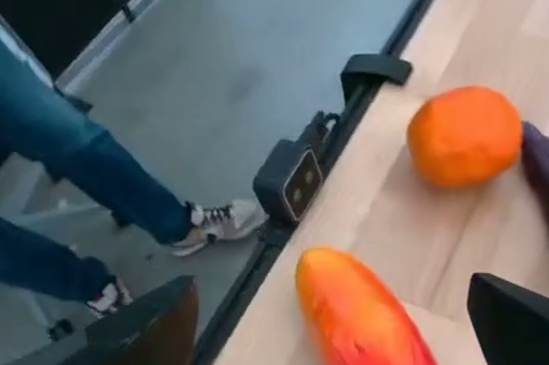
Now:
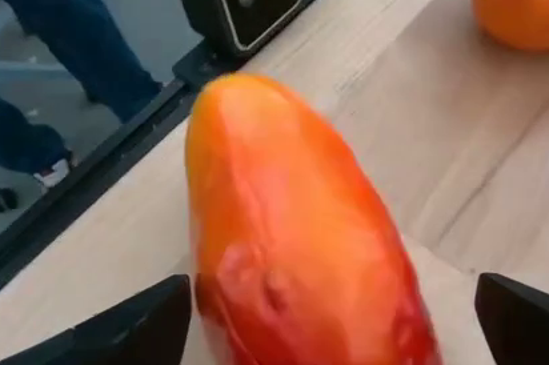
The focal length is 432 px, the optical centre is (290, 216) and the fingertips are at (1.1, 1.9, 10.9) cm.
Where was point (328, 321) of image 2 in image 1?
[383, 355]
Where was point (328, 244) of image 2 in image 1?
[376, 322]
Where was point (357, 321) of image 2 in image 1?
[395, 353]
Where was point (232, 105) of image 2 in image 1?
[317, 265]
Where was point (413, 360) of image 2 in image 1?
out of view
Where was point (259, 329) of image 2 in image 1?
[355, 362]
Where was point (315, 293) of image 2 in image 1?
[375, 344]
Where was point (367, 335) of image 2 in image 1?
[401, 358]
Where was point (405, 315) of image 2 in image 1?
[416, 347]
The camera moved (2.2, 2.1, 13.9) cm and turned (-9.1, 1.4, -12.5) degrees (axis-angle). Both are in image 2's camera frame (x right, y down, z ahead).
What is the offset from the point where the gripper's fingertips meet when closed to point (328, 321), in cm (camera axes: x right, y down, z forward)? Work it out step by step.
In image 1: (383, 355)
Lens distortion: small
Without the rotation = (383, 355) rotated by (9.1, -1.4, 12.5) degrees = (345, 297)
Disparity in y = 297 - 321 = -24 px
Pixels from centre = 297 - 216 = 81 px
Depth = (focal length × move down - pixels from centre × move ahead) / disparity = (432 × 2.1 - 81 × 13.9) / (-24) = (907.2 - 1125.9) / (-24) = -218.7 / (-24) = 9.1 cm
Right of the camera = (x - centre x) × depth / focal length = (328 - 290) × 9.1 / 432 = 0.8 cm
Down from the camera = (y - centre y) × depth / focal length = (321 - 216) × 9.1 / 432 = 2.2 cm
From the fingertips = (right, down, depth) - fingertips = (0.8, 2.2, 9.1) - (1.1, 1.9, 10.9) = (-0.3, 0.3, -1.8) cm
Would closing now pinch that exact spot? yes
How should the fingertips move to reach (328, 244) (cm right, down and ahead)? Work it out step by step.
In image 1: (376, 322)
Lens distortion: small
Without the rotation = (376, 322) rotated by (9.1, -1.4, 12.5) degrees = (346, 266)
Disparity in y = 266 - 244 = 22 px
Pixels from centre = 266 - 216 = 50 px
Depth = (focal length × move down - pixels from centre × move ahead) / disparity = (432 × 2.1 - 50 × 13.9) / 22 = (907.2 - 695) / 22 = 212.2 / 22 = 9.6 cm
Right of the camera = (x - centre x) × depth / focal length = (328 - 290) × 9.6 / 432 = 0.8 cm
Down from the camera = (y - centre y) × depth / focal length = (244 - 216) × 9.6 / 432 = 0.6 cm
From the fingertips = (right, down, depth) - fingertips = (0.8, 0.6, 9.6) - (1.1, 1.9, 10.9) = (-0.3, -1.3, -1.3) cm
Would closing now pinch that exact spot? maybe
